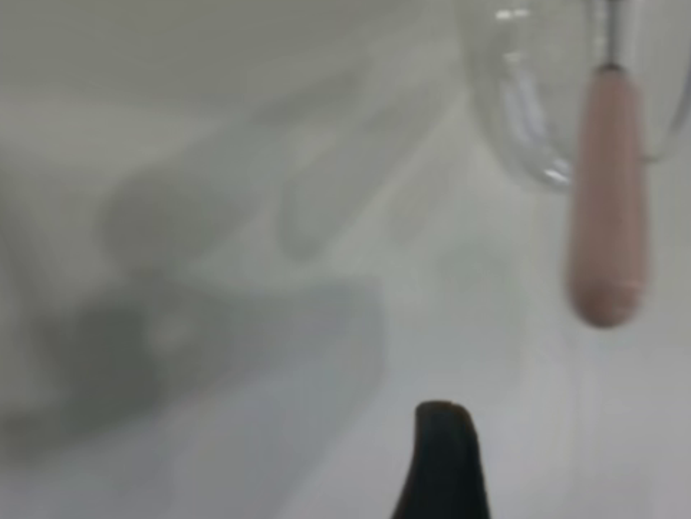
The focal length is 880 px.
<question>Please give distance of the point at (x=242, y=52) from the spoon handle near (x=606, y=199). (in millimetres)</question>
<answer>Approximately 62 millimetres.</answer>
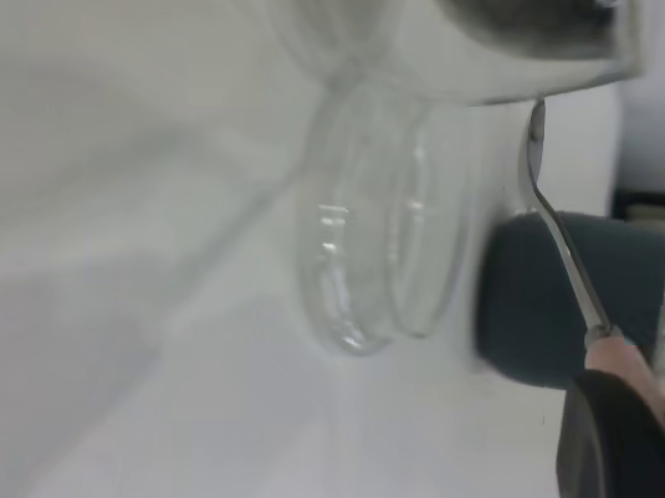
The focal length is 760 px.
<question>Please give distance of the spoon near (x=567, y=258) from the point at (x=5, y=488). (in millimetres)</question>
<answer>Approximately 294 millimetres.</answer>
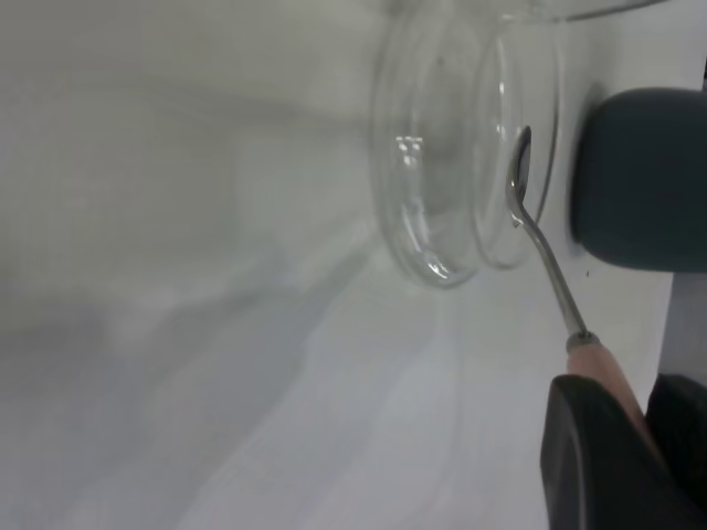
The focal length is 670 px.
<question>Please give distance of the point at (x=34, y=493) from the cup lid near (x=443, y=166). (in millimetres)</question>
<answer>Approximately 154 millimetres.</answer>
